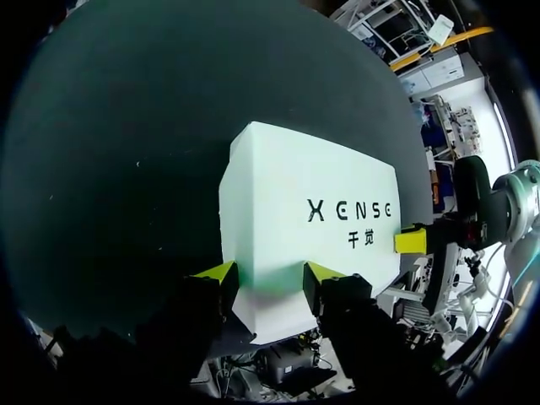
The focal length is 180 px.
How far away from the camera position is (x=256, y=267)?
0.097m

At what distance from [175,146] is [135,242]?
0.260ft

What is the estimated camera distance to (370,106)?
0.260 m

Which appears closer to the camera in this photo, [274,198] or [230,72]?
[274,198]

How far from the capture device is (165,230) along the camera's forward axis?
11.1 cm

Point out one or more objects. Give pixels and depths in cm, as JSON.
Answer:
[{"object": "box", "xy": [278, 185], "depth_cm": 10.8}]

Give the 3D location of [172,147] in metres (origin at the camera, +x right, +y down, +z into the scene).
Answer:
(-0.076, -0.039, 0.118)

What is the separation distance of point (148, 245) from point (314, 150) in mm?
142

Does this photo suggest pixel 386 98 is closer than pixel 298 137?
No

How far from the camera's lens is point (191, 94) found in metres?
0.127

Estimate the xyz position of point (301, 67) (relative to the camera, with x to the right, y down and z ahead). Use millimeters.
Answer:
(41, -176, 191)

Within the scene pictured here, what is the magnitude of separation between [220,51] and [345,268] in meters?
0.251

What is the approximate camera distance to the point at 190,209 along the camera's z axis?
0.396 ft

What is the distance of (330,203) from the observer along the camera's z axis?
0.417ft

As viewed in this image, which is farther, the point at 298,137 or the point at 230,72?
the point at 230,72

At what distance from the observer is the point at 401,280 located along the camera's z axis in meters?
1.339

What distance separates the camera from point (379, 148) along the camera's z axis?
24.8 cm
